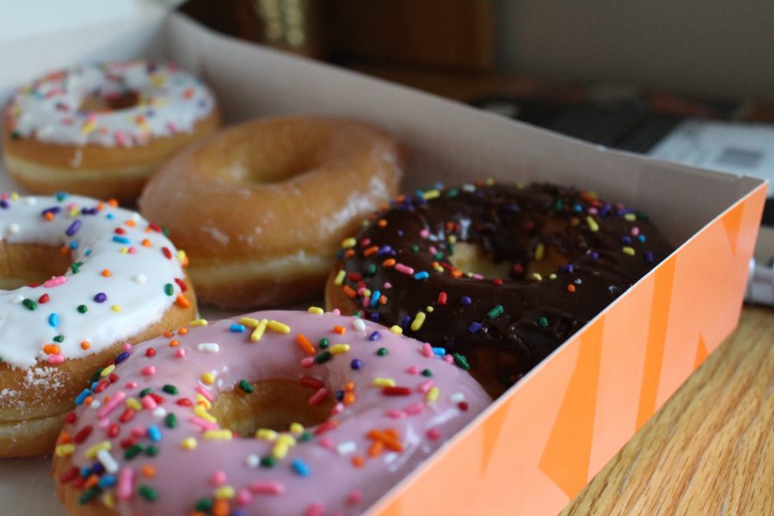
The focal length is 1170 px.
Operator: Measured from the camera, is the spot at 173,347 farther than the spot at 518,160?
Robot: no
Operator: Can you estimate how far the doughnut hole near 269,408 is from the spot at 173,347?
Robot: about 0.025 m
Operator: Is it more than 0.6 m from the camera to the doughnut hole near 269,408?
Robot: no
